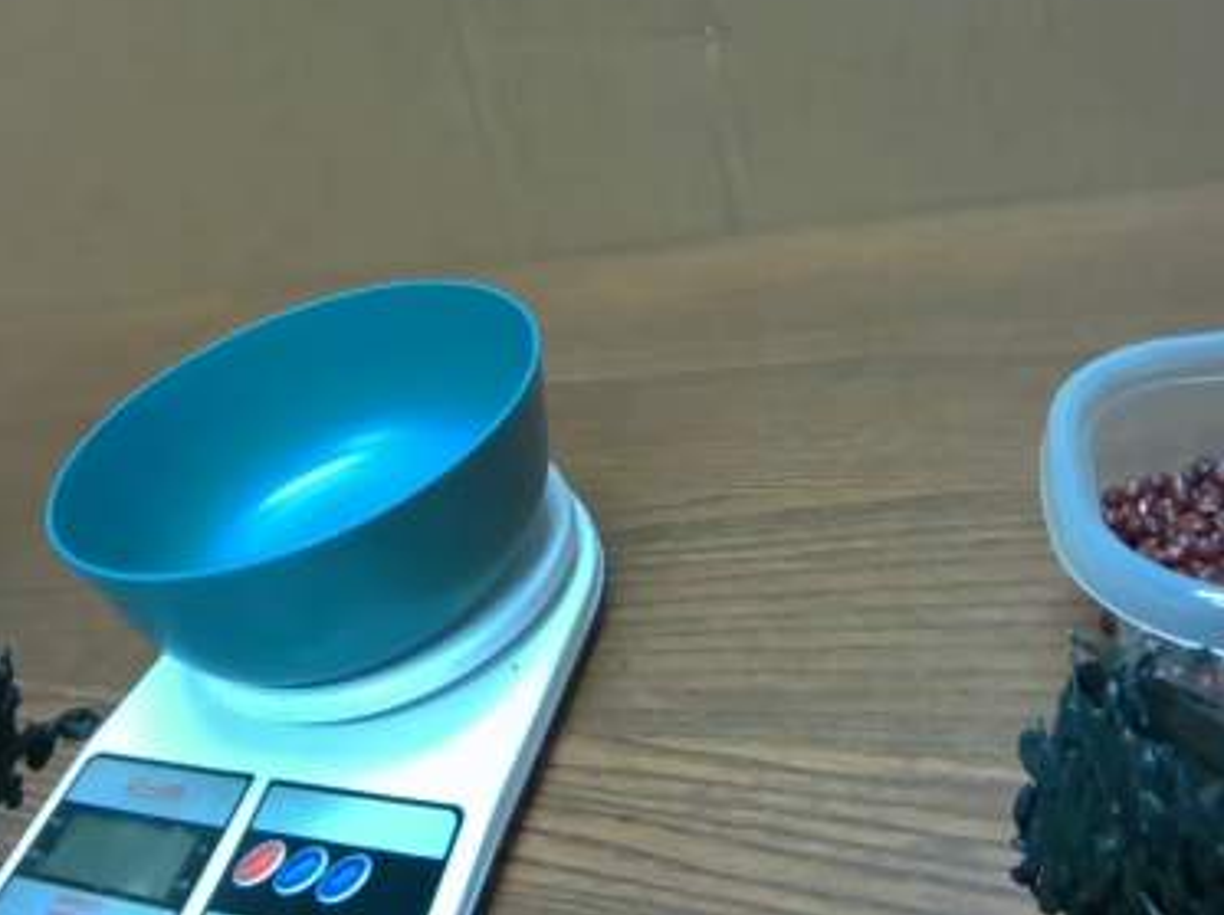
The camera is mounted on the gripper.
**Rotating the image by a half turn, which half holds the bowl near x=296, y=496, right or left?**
Right

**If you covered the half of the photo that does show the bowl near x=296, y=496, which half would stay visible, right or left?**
Right

